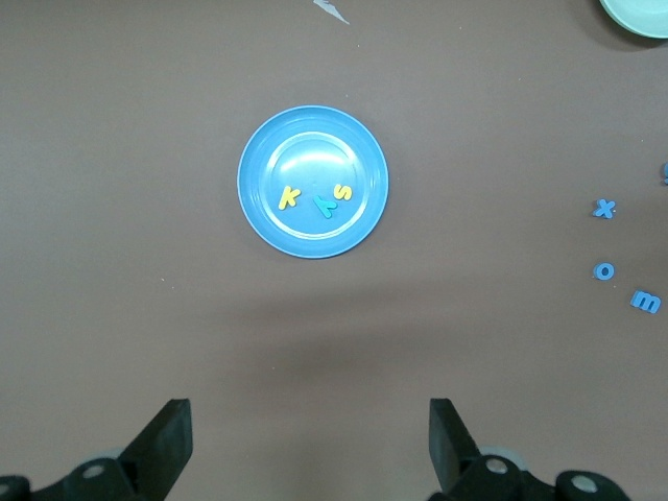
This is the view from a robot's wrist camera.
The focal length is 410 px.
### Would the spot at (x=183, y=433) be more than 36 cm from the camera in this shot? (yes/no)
No

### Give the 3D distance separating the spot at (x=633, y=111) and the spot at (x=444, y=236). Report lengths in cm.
30.4

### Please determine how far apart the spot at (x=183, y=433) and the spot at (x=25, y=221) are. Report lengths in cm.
57.0

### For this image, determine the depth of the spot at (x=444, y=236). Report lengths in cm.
56.3

